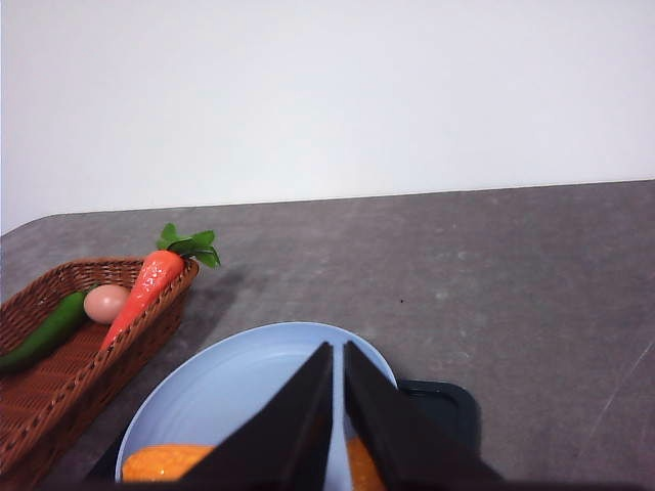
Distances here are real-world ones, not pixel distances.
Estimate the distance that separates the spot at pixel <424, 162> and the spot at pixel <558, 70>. ~20.7 cm
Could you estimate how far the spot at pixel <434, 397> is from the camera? ~34.8 cm
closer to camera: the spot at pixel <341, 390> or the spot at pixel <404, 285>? The spot at pixel <341, 390>
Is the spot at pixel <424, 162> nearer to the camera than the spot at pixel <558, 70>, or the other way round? The spot at pixel <558, 70>
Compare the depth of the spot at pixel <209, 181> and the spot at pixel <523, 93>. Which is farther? The spot at pixel <209, 181>
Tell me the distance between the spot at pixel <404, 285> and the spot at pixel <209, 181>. ~47.1 cm
